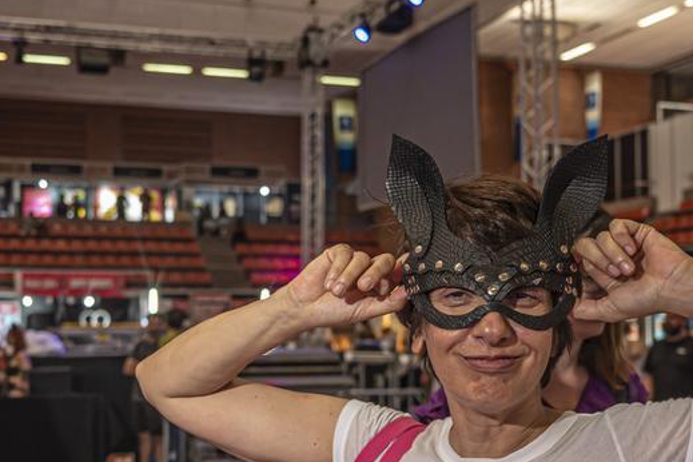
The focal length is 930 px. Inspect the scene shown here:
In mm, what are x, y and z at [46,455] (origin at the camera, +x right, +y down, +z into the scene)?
(-2398, 1793, 7201)

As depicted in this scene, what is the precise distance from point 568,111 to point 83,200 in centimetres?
1258

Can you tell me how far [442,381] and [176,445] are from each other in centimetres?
727

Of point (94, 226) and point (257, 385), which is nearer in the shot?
point (257, 385)

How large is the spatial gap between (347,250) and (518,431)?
1.06 feet

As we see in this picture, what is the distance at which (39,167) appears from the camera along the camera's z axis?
2445cm

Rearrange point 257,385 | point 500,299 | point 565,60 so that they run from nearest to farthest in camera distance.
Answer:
point 500,299 < point 257,385 < point 565,60

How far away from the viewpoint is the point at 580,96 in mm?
22094

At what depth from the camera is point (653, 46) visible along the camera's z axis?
2038 cm

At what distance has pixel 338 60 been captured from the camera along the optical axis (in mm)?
20335

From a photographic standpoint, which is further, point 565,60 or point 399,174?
point 565,60

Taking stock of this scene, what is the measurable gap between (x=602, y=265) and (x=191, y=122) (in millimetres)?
25886

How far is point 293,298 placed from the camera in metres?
1.24

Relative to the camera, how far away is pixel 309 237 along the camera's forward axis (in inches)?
706

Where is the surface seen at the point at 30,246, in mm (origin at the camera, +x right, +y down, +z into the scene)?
(-7593, 379, 21993)

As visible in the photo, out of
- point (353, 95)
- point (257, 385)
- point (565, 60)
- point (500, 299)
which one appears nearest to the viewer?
point (500, 299)

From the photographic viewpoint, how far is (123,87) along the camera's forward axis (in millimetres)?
23338

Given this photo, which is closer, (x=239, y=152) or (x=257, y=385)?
(x=257, y=385)

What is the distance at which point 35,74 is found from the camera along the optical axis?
72.8ft

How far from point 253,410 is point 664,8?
18441 millimetres

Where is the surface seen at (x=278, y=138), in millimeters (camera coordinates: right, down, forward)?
(-2005, -2641, 27163)

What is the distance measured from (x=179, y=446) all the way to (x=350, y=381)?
163cm

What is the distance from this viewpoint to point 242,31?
18.0m
